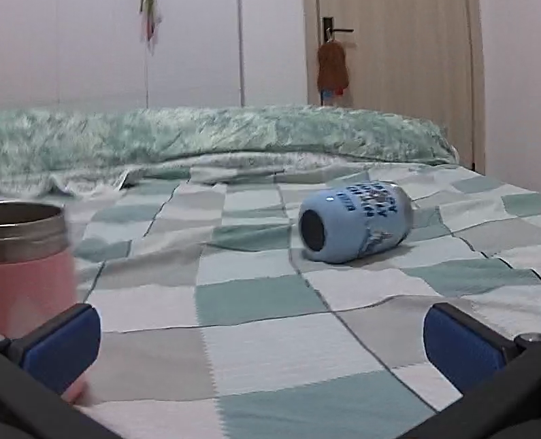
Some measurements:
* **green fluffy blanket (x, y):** (157, 137)
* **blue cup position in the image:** (354, 222)
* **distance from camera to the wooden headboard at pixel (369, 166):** not in view
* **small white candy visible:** false
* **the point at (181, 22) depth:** 2.12 m
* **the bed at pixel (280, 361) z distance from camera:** 0.31 m
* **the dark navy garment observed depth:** not in view
